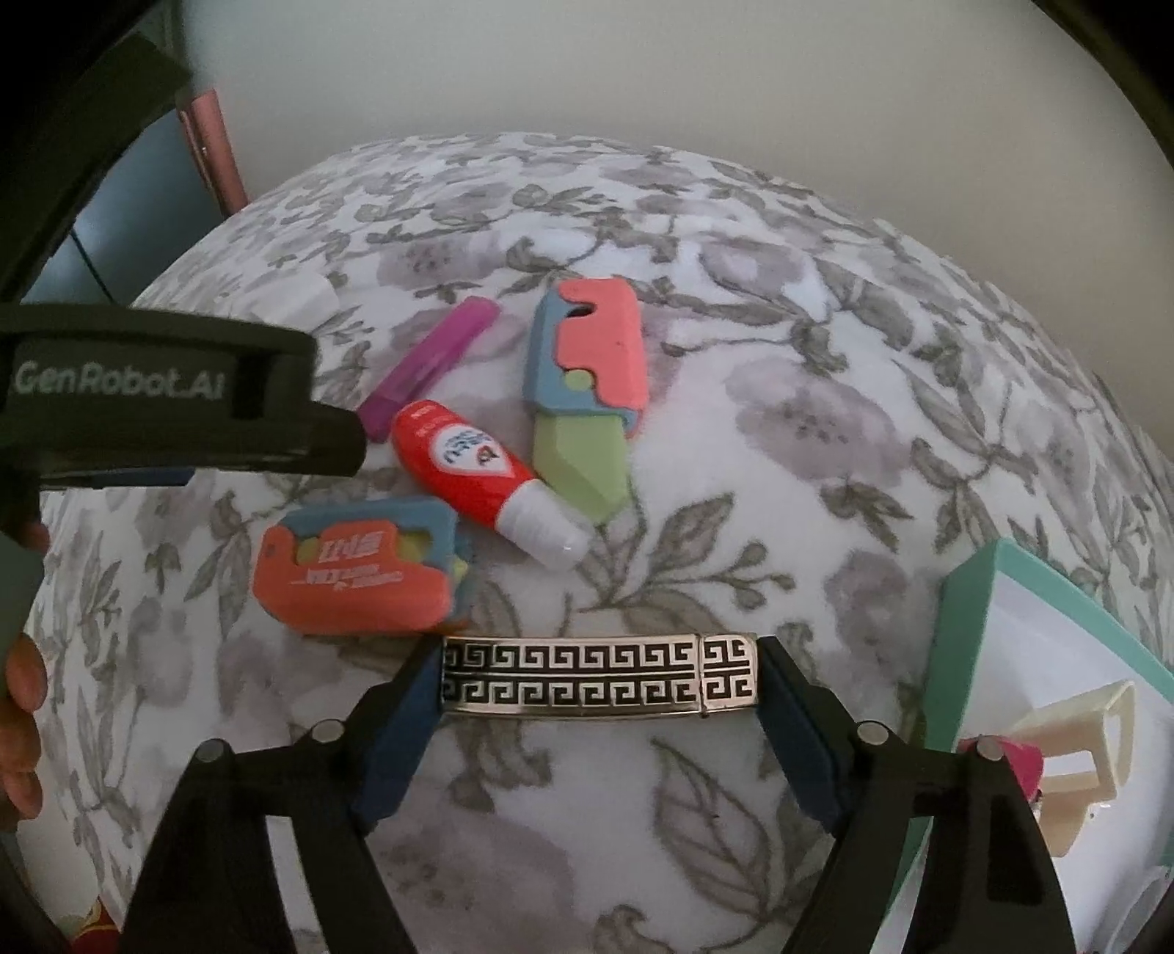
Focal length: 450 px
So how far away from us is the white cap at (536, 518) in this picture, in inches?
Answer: About 4.8 in
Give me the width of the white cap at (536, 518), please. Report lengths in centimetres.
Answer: About 1.7 cm
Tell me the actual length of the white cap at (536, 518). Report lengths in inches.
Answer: About 1.0 in
